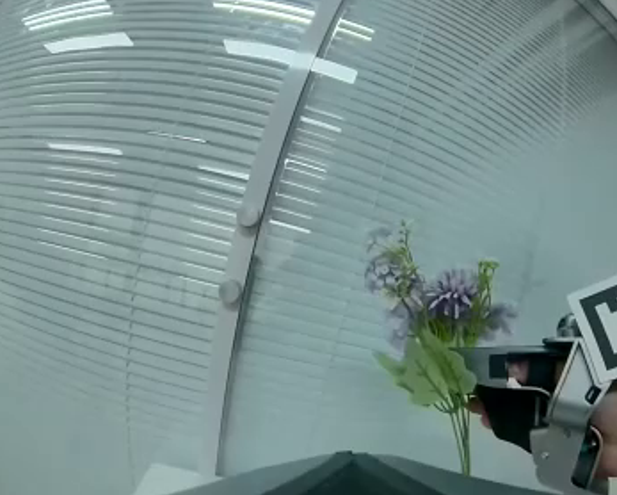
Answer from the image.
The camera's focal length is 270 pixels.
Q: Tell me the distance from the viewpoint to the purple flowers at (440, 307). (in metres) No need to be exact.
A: 0.22 m
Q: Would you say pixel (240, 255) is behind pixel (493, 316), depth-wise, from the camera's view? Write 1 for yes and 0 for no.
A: 1
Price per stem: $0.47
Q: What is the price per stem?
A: $0.47 per stem
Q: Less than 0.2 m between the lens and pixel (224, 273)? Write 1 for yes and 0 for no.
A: 0
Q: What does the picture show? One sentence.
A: A bunch of purple flowers with green leaves is held up beside a gripper-like device, with glass and horizontal blinds behind.
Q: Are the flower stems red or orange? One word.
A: Green
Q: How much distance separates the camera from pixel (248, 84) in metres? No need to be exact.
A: 0.41 m
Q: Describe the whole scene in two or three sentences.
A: A small bunch of purple flowers with green stems and leaves is held up near a black and silver device on the right. Behind it are pale horizontal blinds behind glass, with bright light reflections and a grey vertical frame with two round knobs. A dark, peaked shape is at the bottom edge.
